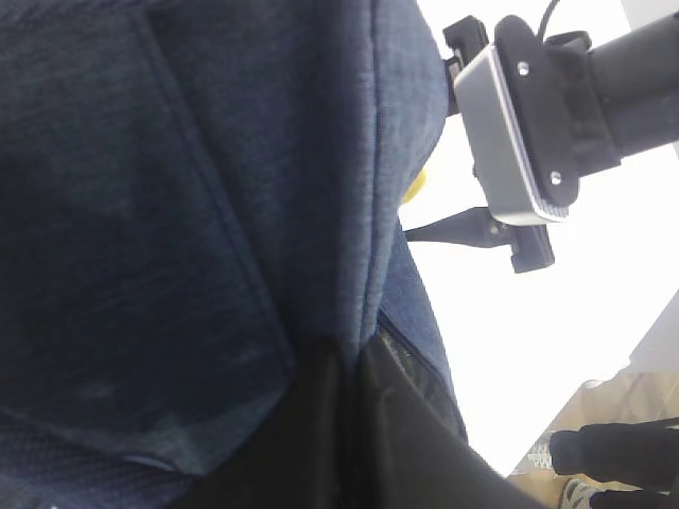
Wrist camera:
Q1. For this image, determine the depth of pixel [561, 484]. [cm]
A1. 158.6 centimetres

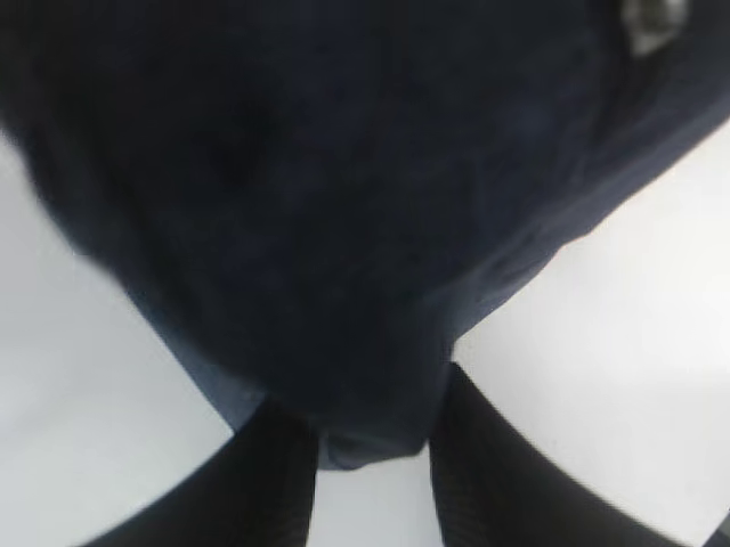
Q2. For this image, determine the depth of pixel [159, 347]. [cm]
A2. 22.4 centimetres

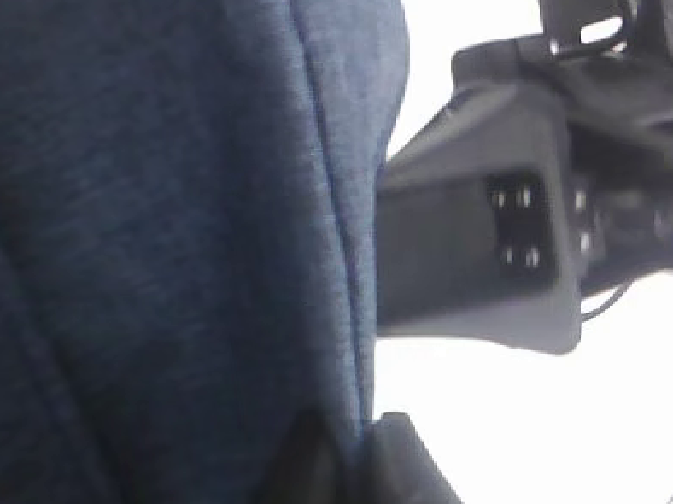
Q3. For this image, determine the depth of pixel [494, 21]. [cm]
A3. 53.2 centimetres

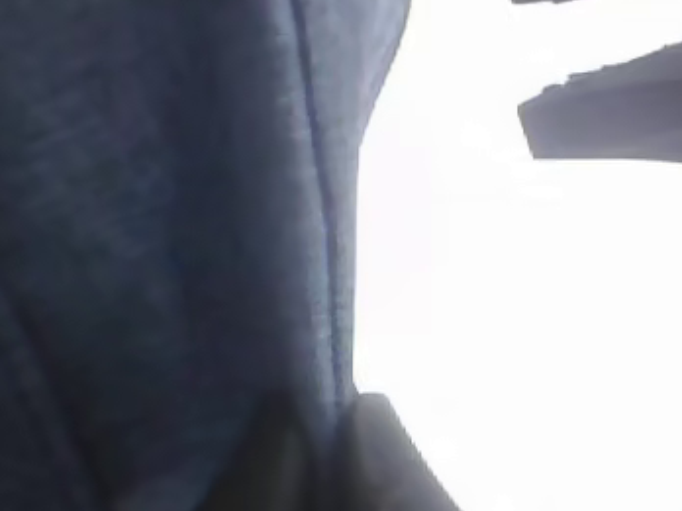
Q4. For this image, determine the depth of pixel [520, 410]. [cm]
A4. 44.9 centimetres

